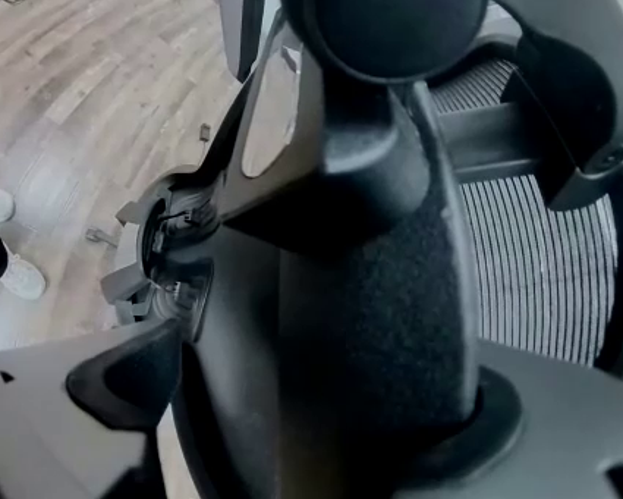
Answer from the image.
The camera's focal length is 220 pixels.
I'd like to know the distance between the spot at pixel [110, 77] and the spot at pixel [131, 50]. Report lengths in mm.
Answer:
220 mm
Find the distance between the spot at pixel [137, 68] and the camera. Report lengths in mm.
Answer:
642 mm
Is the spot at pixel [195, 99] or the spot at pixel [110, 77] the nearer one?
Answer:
the spot at pixel [110, 77]
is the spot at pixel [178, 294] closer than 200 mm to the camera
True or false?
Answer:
false
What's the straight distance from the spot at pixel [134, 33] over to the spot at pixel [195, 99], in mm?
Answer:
521 mm
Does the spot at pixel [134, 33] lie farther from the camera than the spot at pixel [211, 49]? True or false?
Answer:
false
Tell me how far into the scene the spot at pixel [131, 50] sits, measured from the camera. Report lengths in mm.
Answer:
598 mm
